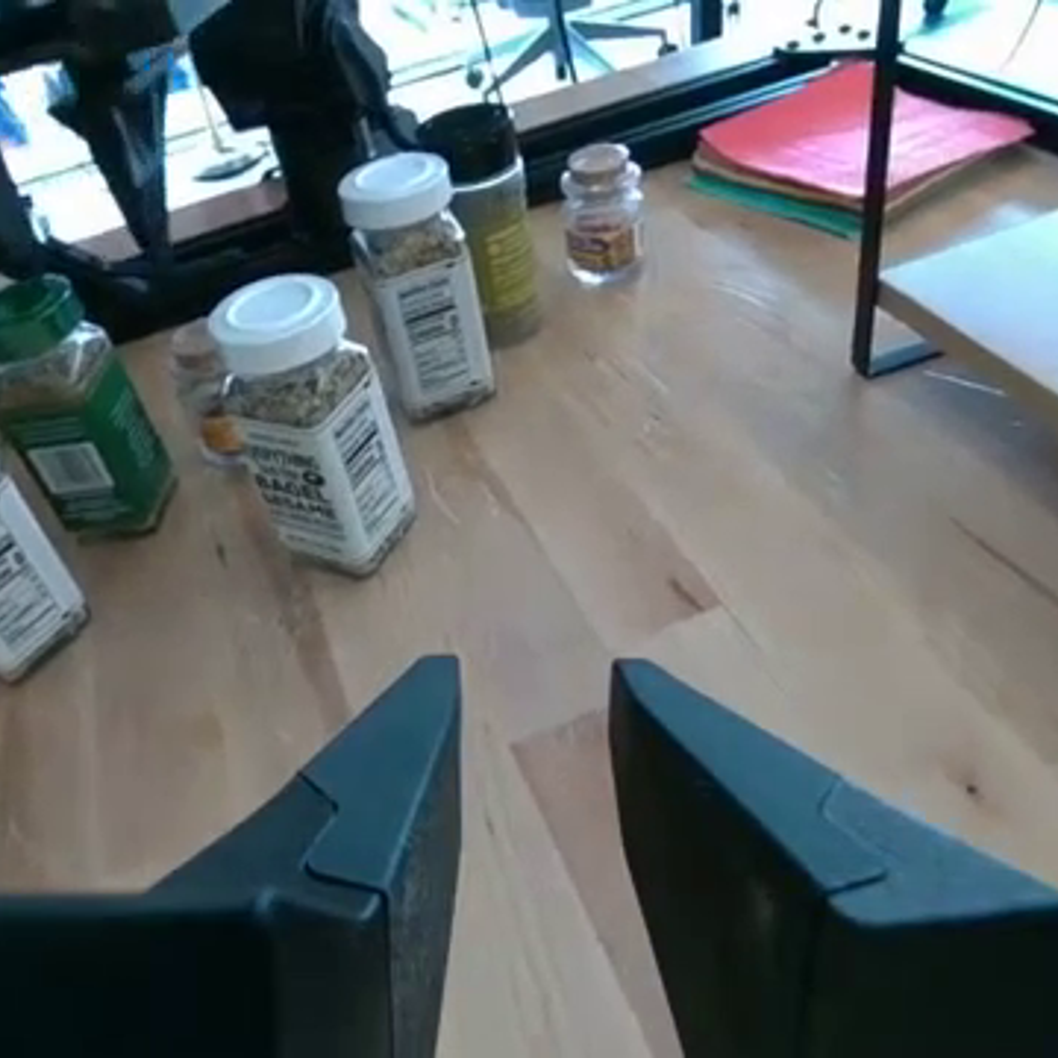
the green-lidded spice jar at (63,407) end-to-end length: 10.8 cm
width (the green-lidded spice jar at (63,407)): 5.3 cm
